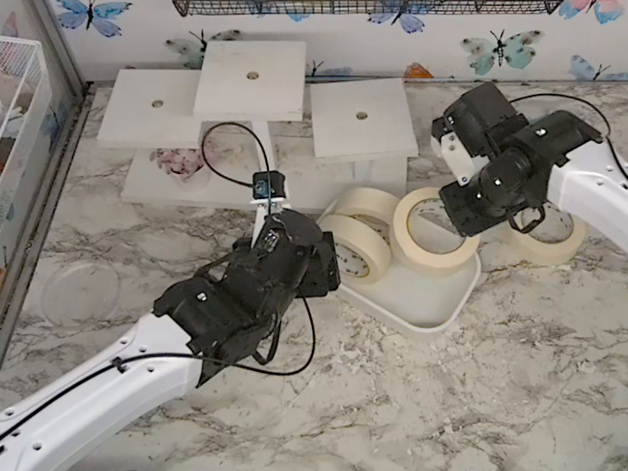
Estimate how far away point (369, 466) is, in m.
0.817
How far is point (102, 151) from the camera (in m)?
1.134
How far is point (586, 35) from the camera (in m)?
1.173
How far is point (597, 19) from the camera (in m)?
1.163
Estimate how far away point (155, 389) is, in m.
0.511
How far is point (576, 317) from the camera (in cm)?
94.1
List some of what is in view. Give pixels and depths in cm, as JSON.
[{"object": "pink artificial flower", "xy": [181, 161], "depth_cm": 98.8}]
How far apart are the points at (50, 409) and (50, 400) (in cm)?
0.7
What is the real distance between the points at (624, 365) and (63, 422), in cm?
73.1
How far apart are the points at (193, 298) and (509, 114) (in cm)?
36.5
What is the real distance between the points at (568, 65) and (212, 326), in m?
0.921
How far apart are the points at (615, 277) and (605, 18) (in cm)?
46.8
